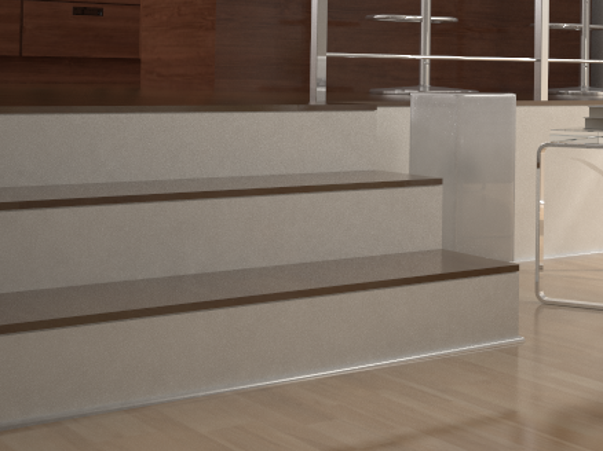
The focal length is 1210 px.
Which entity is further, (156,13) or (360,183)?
(156,13)

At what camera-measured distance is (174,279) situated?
2.24 meters

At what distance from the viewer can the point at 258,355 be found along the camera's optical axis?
2.10m

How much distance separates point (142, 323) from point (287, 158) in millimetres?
773

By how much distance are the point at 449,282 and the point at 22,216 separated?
0.77 meters

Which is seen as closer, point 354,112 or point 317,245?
point 317,245

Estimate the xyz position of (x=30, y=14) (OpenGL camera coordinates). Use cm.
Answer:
(-123, 97, -562)

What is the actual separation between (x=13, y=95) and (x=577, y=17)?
109 inches

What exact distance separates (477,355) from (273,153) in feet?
2.16

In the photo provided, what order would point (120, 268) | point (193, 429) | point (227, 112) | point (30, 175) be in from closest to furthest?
point (193, 429)
point (120, 268)
point (30, 175)
point (227, 112)

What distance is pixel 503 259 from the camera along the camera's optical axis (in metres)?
2.94

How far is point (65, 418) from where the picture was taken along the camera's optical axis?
1.93 m

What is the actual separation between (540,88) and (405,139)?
1.67 feet

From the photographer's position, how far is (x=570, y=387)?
2.06m

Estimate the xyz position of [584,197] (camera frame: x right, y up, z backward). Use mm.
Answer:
(826, 76, -3499)

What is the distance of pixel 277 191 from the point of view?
2376 mm

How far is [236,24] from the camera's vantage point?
4275mm

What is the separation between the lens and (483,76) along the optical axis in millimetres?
4887

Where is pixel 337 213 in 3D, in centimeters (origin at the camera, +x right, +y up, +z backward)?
(7, 2, -245)

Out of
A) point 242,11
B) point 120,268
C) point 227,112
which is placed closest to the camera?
point 120,268

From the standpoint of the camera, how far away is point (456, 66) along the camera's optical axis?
4810mm

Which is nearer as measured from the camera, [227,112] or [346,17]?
[227,112]

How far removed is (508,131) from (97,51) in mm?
3302
